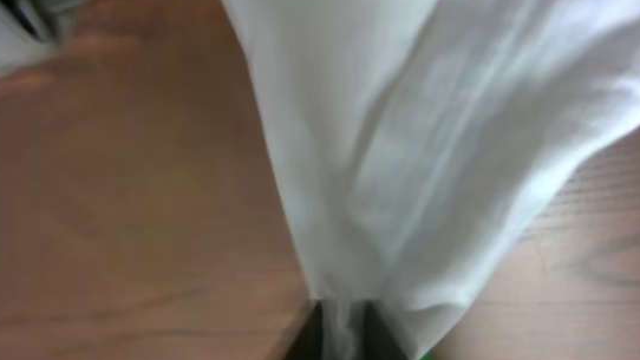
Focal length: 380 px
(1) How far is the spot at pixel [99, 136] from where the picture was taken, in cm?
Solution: 24cm
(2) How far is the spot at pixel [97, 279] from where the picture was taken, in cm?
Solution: 34cm
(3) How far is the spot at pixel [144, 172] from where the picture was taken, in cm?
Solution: 25cm
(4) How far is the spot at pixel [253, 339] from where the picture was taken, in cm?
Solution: 36cm
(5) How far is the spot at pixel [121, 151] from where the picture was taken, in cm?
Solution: 24cm
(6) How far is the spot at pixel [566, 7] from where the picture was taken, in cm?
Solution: 15cm
